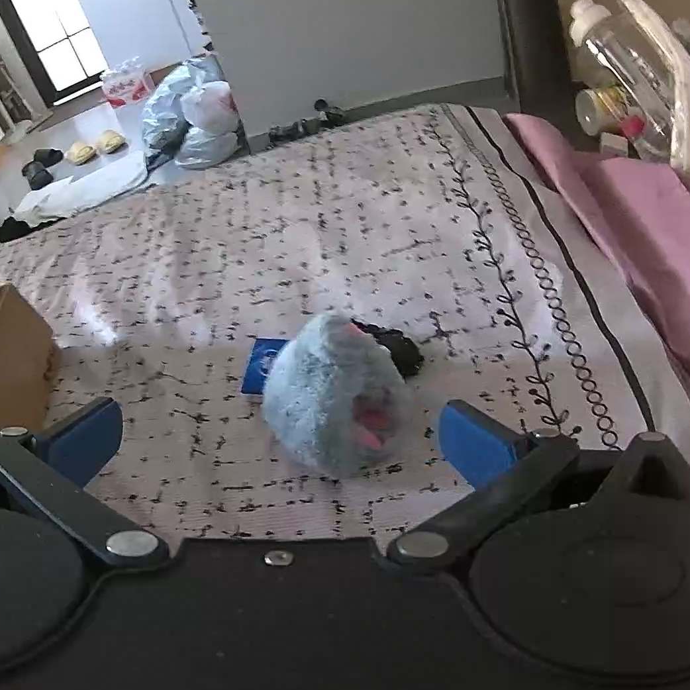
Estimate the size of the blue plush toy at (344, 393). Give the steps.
Real size ≈ 8.9 cm
Opposite edges: (288, 456), (385, 349)
Apparent size = sqrt((385 - 288)^2 + (456 - 349)^2) = 144 px
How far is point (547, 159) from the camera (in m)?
0.445
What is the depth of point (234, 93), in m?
1.511
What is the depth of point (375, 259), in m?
0.437
